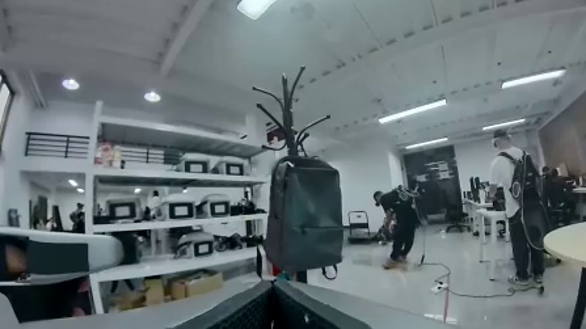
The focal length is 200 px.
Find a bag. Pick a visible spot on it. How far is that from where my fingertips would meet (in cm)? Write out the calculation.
Where the fingertips would meet: pixel (260, 280), depth ≈ 10.7 cm
Bag: pixel (306, 232), depth ≈ 64.5 cm
Forward = object depth - fingertip depth = 64.5 - 10.7 = 53.8 cm
Right of the fingertips ≈ 11.9 cm
Down from the fingertips ≈ 9.7 cm
Distance = sqrt(forward^2 + right^2 + down^2) = sqrt(53.8^2 + 11.9^2 + 9.7^2) = 55.9 cm
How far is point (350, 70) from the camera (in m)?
2.249
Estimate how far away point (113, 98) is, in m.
2.082
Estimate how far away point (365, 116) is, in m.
3.795
